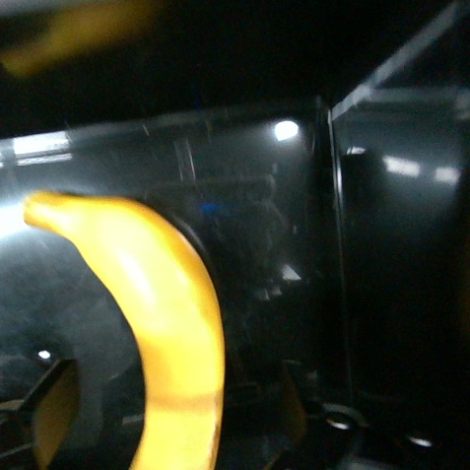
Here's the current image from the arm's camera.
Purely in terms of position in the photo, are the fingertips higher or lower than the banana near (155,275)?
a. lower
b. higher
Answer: a
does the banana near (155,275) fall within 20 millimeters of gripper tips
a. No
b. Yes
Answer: a
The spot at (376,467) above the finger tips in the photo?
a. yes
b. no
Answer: b
